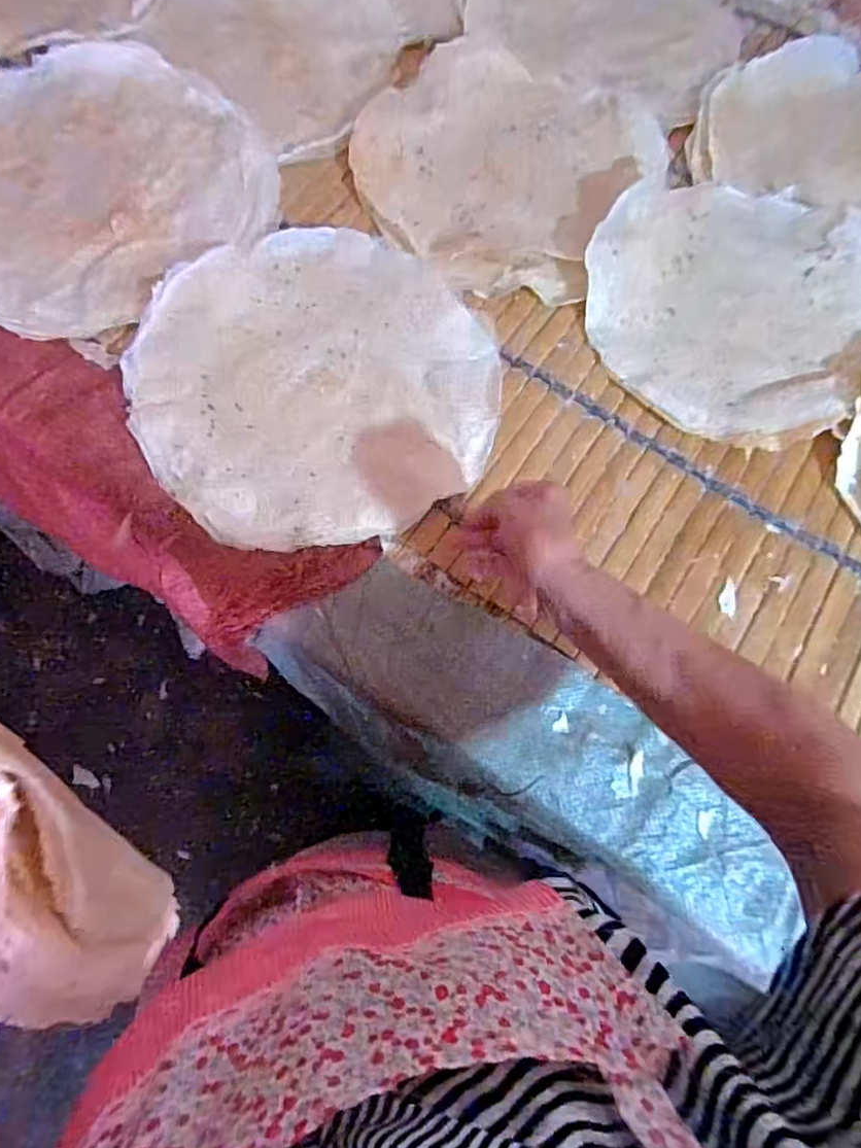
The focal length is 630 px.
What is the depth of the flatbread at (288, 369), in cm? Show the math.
Endpoints: (122, 383), (502, 383)
Real size ≈ 34.8 cm
Size in pixels = 502 - 122 = 380 px
Distance = focal length × real size / size in pixels = 630 × 34.8 / 380 = 57.7 cm
